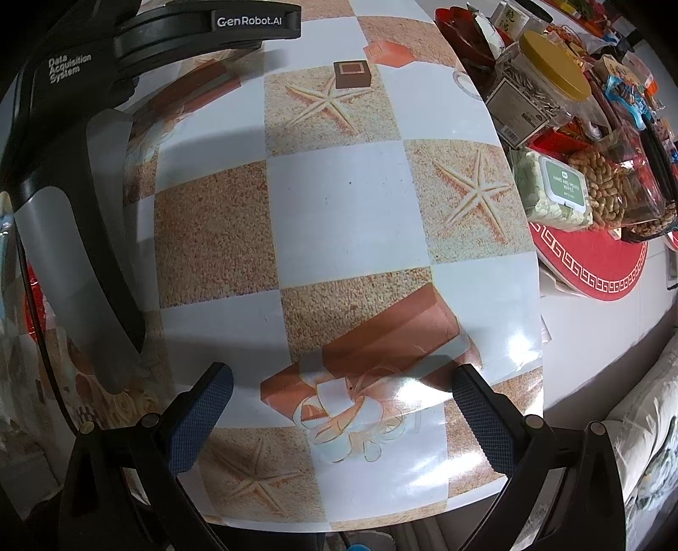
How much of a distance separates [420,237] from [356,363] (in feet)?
0.20

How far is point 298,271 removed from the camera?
0.349ft

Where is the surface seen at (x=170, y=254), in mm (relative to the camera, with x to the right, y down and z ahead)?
(-82, -15, 109)

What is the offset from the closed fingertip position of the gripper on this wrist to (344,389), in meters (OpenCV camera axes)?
(0.002, 0.007, -0.026)

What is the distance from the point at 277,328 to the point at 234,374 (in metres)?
0.03

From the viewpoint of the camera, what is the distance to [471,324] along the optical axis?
10.2 cm

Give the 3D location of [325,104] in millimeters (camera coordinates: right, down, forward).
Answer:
(-6, -92, 109)

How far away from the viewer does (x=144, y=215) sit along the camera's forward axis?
11.1cm

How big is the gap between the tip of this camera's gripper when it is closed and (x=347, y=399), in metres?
0.03

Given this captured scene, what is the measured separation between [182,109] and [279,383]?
17.0cm

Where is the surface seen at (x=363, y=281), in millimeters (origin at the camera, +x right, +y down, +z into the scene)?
(10, -2, 105)

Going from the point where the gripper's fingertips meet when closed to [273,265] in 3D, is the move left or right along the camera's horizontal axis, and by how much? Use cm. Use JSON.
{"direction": "left", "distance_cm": 2.8}

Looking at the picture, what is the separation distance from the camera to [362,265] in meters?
0.11

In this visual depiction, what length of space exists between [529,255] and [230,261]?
0.469 ft

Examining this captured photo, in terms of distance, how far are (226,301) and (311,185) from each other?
63 millimetres

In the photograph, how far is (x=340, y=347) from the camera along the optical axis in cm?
10.4

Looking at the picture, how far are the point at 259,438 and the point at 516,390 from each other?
128 millimetres

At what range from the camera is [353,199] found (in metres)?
0.11

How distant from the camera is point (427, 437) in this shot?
0.329 feet

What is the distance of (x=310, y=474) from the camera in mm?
101

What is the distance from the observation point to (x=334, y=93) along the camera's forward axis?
11.0 centimetres

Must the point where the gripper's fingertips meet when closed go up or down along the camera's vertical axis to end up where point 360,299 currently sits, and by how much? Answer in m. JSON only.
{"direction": "up", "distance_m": 0.031}
